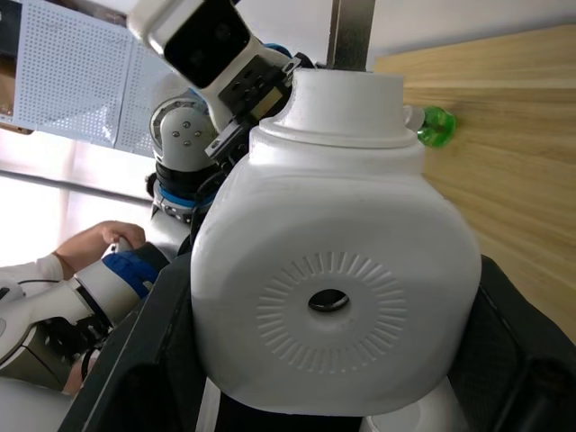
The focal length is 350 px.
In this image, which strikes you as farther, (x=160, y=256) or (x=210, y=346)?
(x=160, y=256)

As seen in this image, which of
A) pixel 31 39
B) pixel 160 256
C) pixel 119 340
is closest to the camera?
pixel 119 340

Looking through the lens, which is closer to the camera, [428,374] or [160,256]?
[428,374]

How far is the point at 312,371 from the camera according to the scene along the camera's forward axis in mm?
75

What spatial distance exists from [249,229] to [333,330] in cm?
2.8

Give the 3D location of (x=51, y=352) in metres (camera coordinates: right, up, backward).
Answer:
(-0.165, -0.094, -0.242)

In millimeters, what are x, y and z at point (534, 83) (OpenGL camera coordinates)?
(228, 125, -323)

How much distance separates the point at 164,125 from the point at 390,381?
238 millimetres

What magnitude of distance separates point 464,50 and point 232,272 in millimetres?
470

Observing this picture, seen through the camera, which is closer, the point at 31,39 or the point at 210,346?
the point at 210,346

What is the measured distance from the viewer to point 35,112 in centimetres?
115.8

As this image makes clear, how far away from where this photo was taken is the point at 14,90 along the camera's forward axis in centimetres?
112.0

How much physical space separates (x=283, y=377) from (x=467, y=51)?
46.3 cm

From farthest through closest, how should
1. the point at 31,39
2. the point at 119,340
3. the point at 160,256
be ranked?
the point at 31,39 → the point at 160,256 → the point at 119,340

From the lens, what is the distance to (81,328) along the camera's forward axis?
0.26 metres

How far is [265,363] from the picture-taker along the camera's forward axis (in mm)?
74

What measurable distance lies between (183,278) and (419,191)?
5.2 cm

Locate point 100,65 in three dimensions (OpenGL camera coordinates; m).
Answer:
(-0.612, 0.493, -1.126)

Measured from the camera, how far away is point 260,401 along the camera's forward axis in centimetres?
7.8

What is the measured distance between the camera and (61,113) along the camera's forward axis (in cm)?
117.3

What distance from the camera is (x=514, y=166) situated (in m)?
0.33

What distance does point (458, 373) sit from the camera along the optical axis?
0.253ft

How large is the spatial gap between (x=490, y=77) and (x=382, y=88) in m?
0.39
